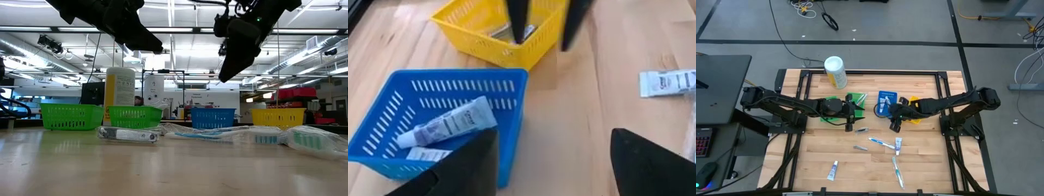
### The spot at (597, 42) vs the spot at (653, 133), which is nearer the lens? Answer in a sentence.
Between the spot at (597, 42) and the spot at (653, 133), the lens is nearest to the spot at (653, 133).

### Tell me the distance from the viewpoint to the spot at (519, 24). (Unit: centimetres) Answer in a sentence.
The distance from the camera to the spot at (519, 24) comes out to 24.5cm.

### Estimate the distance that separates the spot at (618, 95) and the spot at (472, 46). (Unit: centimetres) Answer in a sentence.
Taking depth into account, the spot at (618, 95) and the spot at (472, 46) are 19.0cm apart.

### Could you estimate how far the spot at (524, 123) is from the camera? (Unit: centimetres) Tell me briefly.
The depth of the spot at (524, 123) is 35.3cm.

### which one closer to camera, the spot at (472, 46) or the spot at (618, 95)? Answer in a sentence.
Comparing the spot at (472, 46) and the spot at (618, 95), the smaller distance from the camera belongs to the spot at (618, 95).

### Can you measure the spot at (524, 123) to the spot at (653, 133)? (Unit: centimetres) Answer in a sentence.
Taking depth into account, the spot at (524, 123) and the spot at (653, 133) are 13.0cm apart.

